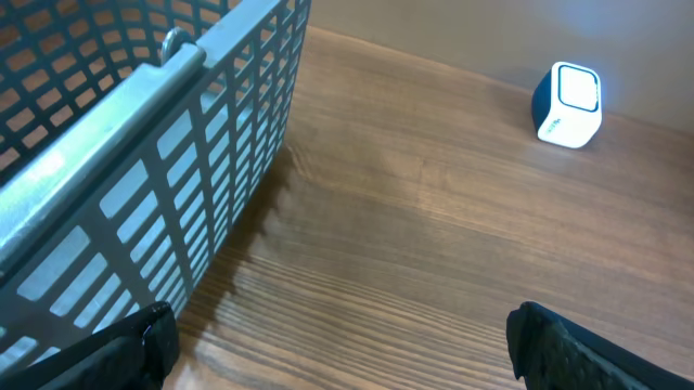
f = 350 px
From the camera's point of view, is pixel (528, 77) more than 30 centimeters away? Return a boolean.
True
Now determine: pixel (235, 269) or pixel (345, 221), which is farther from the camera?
Pixel (345, 221)
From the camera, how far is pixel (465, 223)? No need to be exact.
47 centimeters
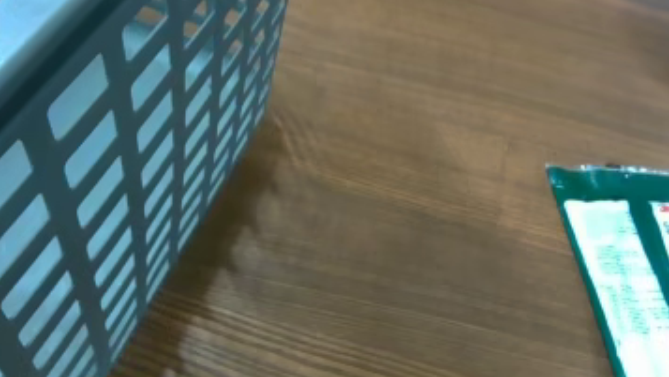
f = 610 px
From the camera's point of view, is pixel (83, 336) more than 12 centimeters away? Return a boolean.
True
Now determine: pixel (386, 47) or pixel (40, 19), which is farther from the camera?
Pixel (386, 47)
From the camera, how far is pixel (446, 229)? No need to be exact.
45 centimeters
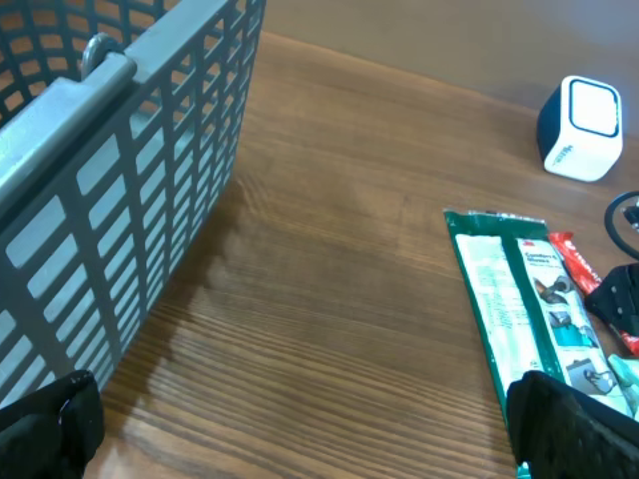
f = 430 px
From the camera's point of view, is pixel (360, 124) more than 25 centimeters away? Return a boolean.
True
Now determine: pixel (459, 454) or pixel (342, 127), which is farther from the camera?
Pixel (342, 127)
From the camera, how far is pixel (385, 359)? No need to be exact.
40 centimeters
